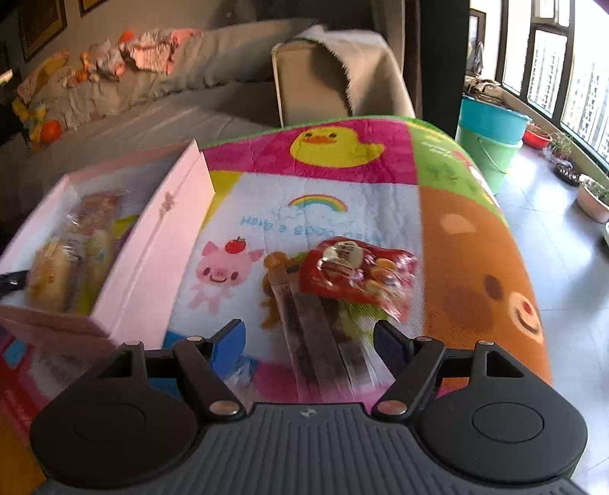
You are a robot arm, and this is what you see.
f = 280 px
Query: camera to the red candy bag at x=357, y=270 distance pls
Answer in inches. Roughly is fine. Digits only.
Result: 7
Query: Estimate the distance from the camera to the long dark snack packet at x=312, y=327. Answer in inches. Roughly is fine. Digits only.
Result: 7
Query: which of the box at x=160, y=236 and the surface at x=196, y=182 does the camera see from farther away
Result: surface at x=196, y=182
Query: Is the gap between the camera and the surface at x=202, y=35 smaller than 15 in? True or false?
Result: False
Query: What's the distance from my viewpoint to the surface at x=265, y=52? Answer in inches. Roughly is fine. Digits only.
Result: 37
